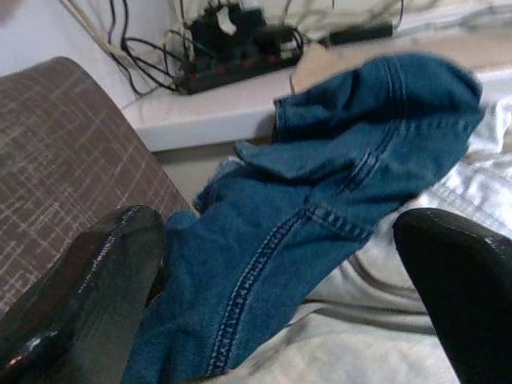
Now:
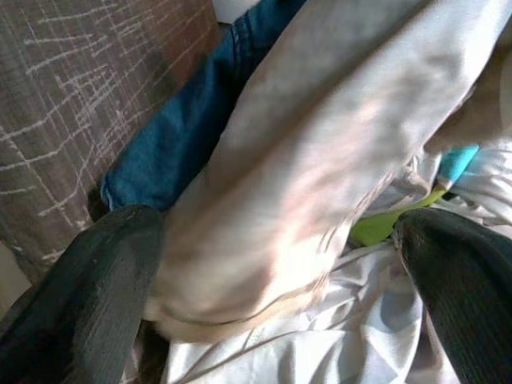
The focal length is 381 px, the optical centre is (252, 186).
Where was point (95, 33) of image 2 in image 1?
out of view
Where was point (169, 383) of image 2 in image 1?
out of view
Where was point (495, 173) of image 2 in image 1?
hidden
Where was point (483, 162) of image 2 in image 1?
hidden
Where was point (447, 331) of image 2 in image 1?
on the gripper
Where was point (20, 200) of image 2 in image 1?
out of view
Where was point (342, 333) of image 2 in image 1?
out of view
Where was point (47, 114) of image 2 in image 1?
out of view
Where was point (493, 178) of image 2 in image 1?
hidden
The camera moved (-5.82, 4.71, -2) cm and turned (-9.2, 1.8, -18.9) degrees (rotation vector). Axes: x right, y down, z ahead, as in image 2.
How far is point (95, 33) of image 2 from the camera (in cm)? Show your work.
In image 1: out of view, so can't triangulate
Depth by eye: about 24.6 cm
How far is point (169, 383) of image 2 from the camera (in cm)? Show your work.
In image 1: out of view, so can't triangulate
Depth by eye: about 23.1 cm
